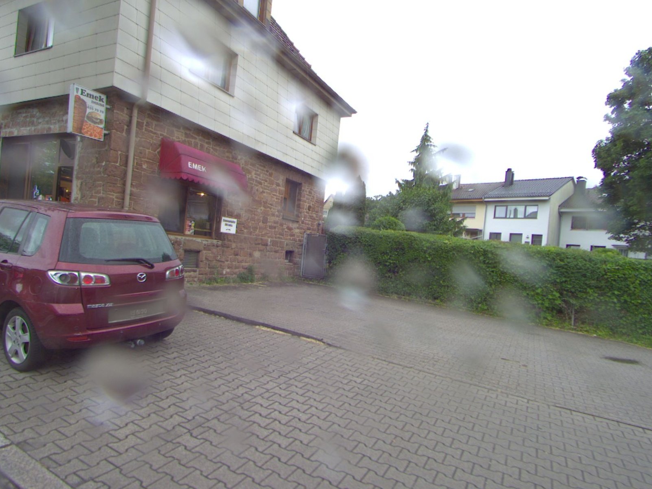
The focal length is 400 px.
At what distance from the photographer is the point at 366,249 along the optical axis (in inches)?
533

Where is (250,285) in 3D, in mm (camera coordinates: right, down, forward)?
(-2180, 1140, 11559)

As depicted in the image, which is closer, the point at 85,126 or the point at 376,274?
the point at 85,126

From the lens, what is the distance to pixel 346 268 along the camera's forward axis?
543 inches

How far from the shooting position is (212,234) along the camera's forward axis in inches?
437

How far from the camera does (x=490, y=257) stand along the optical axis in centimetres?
1193

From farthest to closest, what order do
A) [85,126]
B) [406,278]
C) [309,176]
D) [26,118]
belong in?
[309,176], [406,278], [26,118], [85,126]

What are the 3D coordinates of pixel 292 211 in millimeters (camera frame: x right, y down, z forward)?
(-1236, -1157, 14697)

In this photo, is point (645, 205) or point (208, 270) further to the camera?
point (645, 205)

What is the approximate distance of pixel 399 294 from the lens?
12.9 meters

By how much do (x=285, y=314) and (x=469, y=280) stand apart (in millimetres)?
6893

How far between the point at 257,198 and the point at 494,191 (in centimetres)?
3619

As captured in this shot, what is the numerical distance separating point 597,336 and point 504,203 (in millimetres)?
32941

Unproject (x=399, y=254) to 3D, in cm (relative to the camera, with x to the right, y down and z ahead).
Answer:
(235, 32, 1301)

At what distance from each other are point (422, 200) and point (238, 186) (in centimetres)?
1099

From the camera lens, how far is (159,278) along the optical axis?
162 inches

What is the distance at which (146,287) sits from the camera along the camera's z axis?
3.98m

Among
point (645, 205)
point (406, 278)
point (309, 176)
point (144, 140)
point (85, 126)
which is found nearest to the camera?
point (85, 126)

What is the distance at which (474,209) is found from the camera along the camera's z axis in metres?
42.9

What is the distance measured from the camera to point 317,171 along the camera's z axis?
1506cm

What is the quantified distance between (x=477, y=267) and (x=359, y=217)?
28.6 m

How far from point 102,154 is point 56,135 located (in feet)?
6.72

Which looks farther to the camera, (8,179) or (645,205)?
(645,205)
